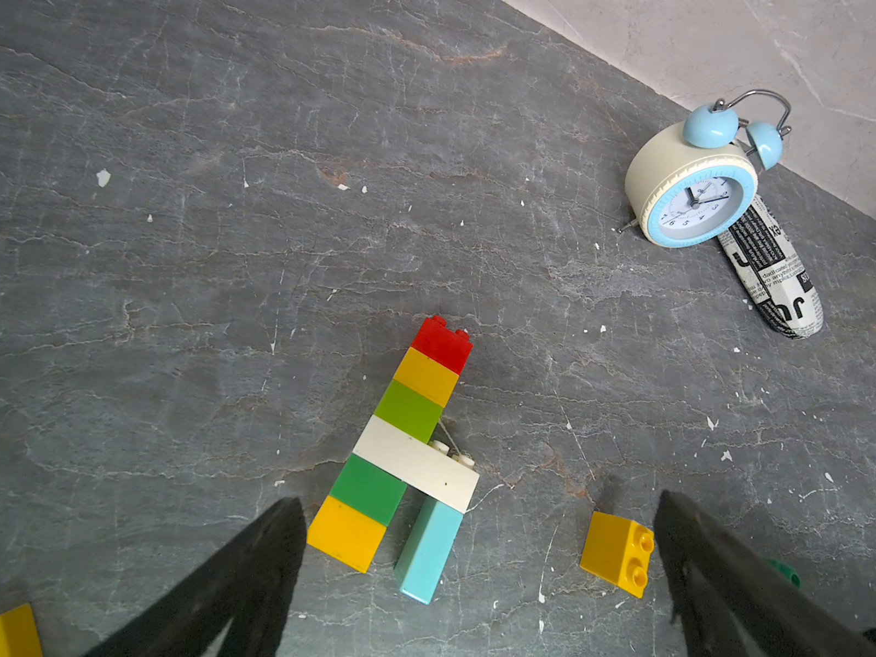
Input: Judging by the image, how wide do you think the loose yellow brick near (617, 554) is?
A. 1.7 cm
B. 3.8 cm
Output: B.
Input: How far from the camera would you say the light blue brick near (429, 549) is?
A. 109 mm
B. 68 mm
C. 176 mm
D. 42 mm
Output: C.
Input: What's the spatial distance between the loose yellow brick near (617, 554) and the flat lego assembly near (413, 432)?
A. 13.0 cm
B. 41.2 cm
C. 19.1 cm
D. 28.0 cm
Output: A.
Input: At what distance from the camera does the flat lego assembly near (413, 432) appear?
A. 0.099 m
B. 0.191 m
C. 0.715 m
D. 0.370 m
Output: B.
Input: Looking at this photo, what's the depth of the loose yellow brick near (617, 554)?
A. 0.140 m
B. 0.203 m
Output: B.
